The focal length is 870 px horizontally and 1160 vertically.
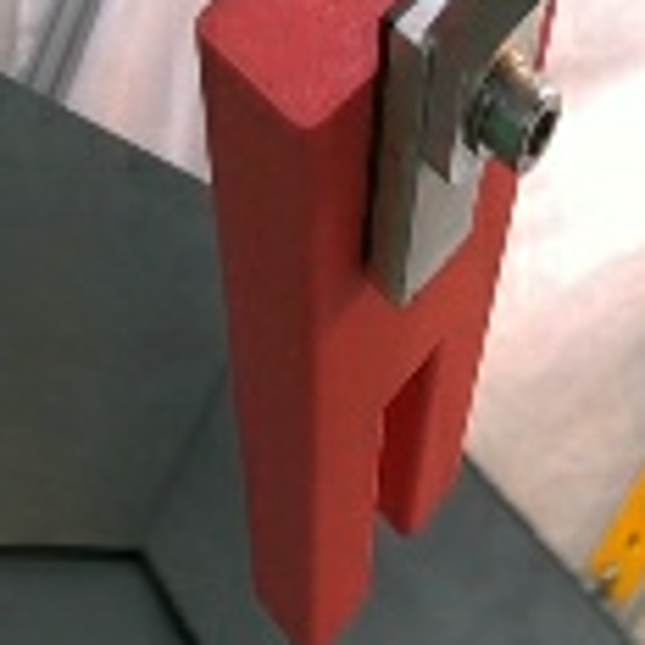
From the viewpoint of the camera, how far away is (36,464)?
1.627 feet

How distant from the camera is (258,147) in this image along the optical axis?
0.402 feet

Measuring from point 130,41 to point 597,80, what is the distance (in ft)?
1.736

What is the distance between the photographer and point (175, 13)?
96.1 centimetres

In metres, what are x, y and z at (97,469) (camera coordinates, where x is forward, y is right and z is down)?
(0.532, -0.139, 0.068)

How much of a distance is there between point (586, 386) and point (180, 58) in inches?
20.74

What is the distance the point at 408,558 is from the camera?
0.546 metres

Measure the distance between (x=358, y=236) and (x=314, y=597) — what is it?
8.5 cm

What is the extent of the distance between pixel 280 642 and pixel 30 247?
0.230 m

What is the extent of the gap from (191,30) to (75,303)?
0.475 meters

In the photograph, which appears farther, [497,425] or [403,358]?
[497,425]

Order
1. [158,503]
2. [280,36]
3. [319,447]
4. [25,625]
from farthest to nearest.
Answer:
1. [158,503]
2. [25,625]
3. [319,447]
4. [280,36]

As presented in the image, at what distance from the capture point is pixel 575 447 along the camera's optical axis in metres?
0.636

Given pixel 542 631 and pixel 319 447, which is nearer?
pixel 319 447

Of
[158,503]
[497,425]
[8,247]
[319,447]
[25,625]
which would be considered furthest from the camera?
[497,425]

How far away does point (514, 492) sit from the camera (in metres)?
0.653

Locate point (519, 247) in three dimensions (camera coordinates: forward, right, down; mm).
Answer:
(701, 156, -45)

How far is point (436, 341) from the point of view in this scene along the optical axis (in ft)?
0.593

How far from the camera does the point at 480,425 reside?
67.3cm

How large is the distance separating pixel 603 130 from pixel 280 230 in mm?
613

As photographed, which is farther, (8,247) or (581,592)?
(581,592)

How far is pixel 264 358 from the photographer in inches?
6.07

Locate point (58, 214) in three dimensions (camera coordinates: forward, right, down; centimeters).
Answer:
(52.6, -16.1, -4.9)
